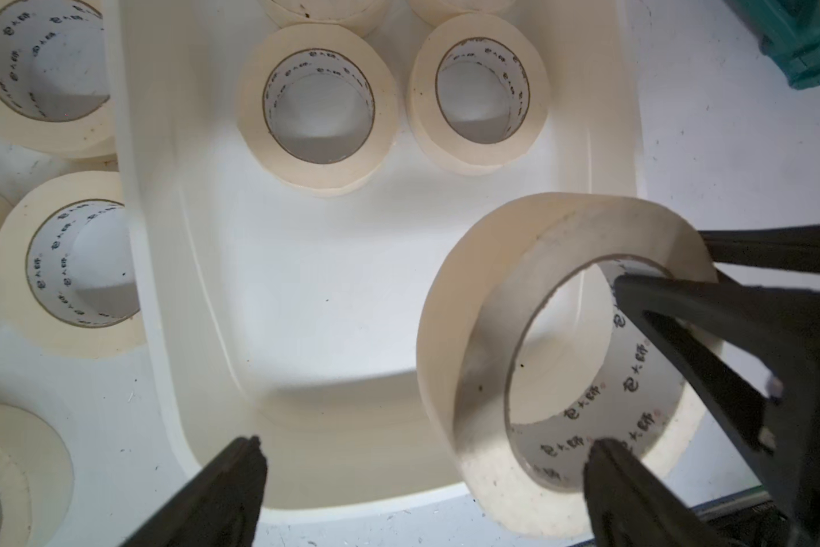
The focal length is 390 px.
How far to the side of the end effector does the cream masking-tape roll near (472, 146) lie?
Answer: Right: 4 centimetres
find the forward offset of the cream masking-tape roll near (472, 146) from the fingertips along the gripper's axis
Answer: Roughly 24 centimetres
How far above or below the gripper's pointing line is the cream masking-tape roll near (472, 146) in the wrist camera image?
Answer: Up: 1 centimetre
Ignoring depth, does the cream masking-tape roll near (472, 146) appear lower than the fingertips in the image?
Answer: No
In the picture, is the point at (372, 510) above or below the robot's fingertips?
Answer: Below
